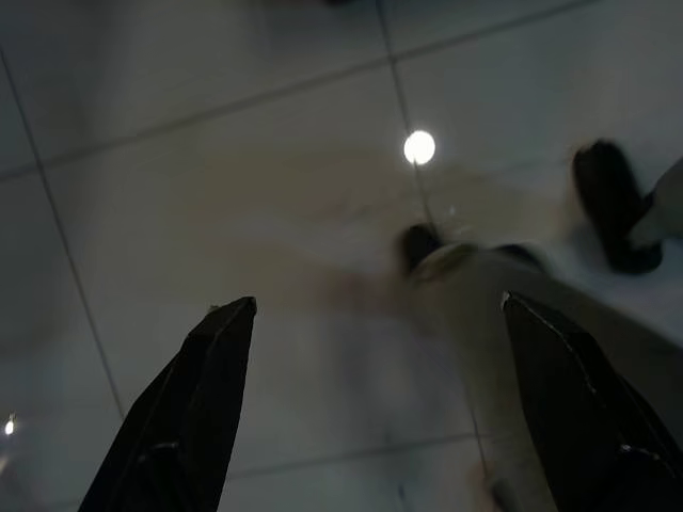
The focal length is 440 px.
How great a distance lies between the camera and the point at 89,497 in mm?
63

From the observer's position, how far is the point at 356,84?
63.0 cm

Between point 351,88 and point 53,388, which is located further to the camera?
point 53,388

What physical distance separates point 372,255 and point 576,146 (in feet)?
1.064

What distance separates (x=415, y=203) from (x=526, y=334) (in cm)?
55.0

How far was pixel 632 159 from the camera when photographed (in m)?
0.611

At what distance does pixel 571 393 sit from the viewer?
0.083 meters

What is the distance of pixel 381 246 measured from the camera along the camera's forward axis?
25.61 inches

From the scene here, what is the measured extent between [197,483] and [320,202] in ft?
1.963

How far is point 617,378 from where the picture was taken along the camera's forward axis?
7.5cm

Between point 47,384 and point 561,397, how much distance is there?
0.961m

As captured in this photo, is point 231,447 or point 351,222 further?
point 351,222

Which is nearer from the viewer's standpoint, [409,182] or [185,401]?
[185,401]

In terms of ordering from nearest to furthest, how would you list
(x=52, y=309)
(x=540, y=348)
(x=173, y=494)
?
(x=173, y=494) < (x=540, y=348) < (x=52, y=309)

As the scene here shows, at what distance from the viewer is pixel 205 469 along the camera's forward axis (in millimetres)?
77

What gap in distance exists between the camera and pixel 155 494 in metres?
0.067

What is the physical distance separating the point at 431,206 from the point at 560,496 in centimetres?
56.9

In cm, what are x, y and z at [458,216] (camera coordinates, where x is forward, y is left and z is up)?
(62.6, -16.1, 5.4)

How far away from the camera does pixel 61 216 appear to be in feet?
2.566

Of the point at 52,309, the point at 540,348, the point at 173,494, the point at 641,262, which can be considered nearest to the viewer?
the point at 173,494

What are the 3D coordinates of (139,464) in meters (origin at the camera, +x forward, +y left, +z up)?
(0.064, 0.031, -0.031)

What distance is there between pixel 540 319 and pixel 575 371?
0.52 inches

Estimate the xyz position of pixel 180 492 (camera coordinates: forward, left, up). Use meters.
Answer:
(0.070, 0.027, -0.039)
